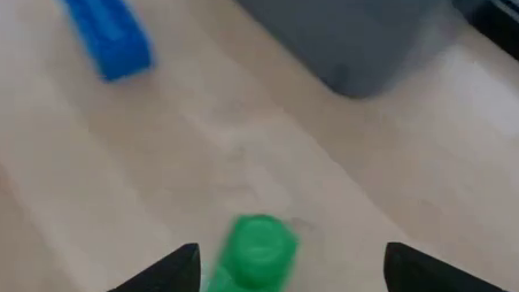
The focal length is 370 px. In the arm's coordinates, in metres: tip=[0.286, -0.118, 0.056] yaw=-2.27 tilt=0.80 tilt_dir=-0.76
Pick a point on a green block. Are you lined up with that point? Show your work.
Green block: pixel (243, 290)
Going straight down, the gripper lands at: (277, 285)
Offset right in the picture ≈ -0.013 m
Offset up in the picture ≈ -0.002 m
Picture right, in the arm's axes = (cos(yaw), sin(yaw)) = (cos(-2.27), sin(-2.27)) = (-0.644, -0.765)
Picture up, in the arm's axes = (-sin(yaw), cos(yaw)) = (0.765, -0.644)
Move = offset right × picture right + offset up × picture up = -0.013 × (-0.644, -0.765) + (-0.002) × (0.765, -0.644) = (0.007, 0.011) m
New position = tip + move = (0.286, -0.118) + (0.007, 0.011) = (0.293, -0.107) m
Distance to move = √(0.007² + 0.011²) = 0.013 m
Lined up (within 0.02 m)? 0.013 < 0.02, so yes
